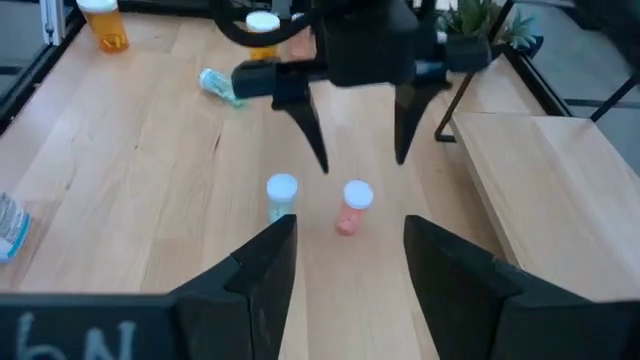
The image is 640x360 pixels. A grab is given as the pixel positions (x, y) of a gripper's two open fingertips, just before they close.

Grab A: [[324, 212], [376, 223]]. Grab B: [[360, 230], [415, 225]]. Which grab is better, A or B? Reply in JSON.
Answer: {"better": "A", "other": "finger_hits_object"}

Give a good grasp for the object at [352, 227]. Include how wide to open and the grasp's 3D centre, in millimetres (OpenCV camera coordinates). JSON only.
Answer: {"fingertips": [[328, 203], [375, 220]], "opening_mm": 47, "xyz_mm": [30, 31, 309]}

